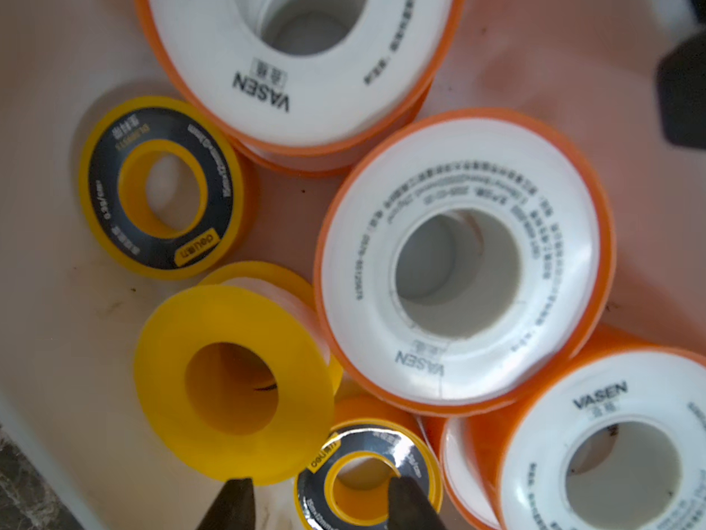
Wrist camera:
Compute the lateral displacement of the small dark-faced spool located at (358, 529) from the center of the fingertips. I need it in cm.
right: 1.5 cm
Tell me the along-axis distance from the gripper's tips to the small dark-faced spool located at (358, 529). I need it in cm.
2.7 cm
